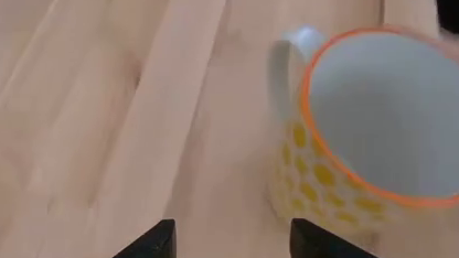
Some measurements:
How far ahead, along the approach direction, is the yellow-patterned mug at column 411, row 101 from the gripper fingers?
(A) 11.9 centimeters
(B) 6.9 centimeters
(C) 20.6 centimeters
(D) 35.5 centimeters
B
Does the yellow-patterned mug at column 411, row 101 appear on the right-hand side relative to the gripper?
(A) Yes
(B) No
A
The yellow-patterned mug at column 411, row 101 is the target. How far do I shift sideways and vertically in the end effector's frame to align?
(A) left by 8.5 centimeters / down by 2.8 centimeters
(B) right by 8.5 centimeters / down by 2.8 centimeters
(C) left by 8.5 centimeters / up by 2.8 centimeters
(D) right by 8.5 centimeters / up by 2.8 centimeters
D
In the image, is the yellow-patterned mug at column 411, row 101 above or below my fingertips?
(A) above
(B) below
A
